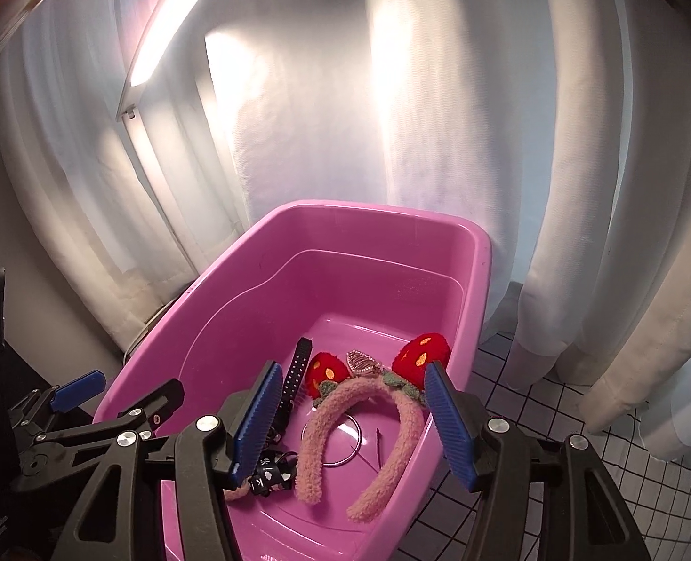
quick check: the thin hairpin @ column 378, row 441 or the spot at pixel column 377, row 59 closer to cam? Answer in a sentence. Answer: The nearer one is the spot at pixel column 377, row 59.
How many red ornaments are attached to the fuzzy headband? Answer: Two red ornaments
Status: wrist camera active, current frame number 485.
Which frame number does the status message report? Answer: The status message reports frame number 485.
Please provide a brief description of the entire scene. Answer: A pink plastic tub stands in front of white curtains on a floor with a grid pattern, with a bright lamp at the upper left. Inside the tub are a fuzzy pink headband with red decorations, a black strap and a few other small accessories. Black gripper fingers with blue pads extend into view from the bottom.
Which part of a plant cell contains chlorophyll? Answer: The chloroplast
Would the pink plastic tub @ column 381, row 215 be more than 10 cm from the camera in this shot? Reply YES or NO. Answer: YES
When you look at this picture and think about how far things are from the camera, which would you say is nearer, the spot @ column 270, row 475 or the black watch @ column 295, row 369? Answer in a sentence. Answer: The nearer one is the spot @ column 270, row 475.
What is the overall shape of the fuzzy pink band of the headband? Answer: The fuzzy pink band is shaped like an arch, similar to a horseshoe.
